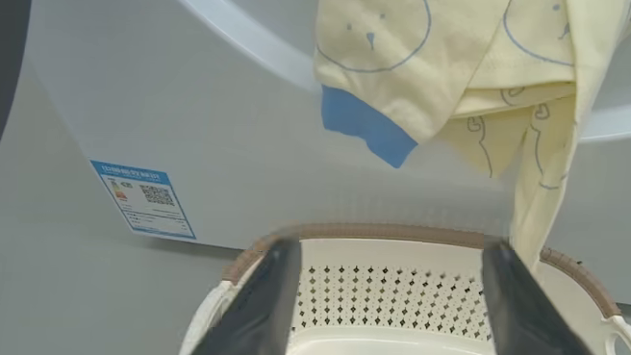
Okay, how far behind the spot at column 613, row 268 does the blue sticker at column 146, row 199 sit?
A) 6.6 centimetres
B) 3.0 centimetres
C) 1.4 centimetres
D) 0.6 centimetres
Answer: A) 6.6 centimetres
How far into the scene is the spot at column 461, row 7, counting from the camera?
A) 46.8 centimetres
B) 22.8 centimetres
Answer: B) 22.8 centimetres
please estimate depth for the spot at column 191, row 179
A) 125.1 centimetres
B) 72.1 centimetres
C) 23.9 centimetres
D) 41.5 centimetres
Answer: D) 41.5 centimetres
Does the spot at column 523, row 5 or the spot at column 501, row 181 sit farther from the camera?
A) the spot at column 523, row 5
B) the spot at column 501, row 181
Answer: B) the spot at column 501, row 181
Okay, the spot at column 514, row 80 versus the spot at column 72, row 81: which one's closer to the camera?
A) the spot at column 72, row 81
B) the spot at column 514, row 80
Answer: B) the spot at column 514, row 80
Please compute the straight-line distance between the spot at column 613, row 268 and the spot at column 501, row 181.
A) 17.0 centimetres
B) 64.7 centimetres
C) 33.2 centimetres
D) 8.7 centimetres
Answer: A) 17.0 centimetres
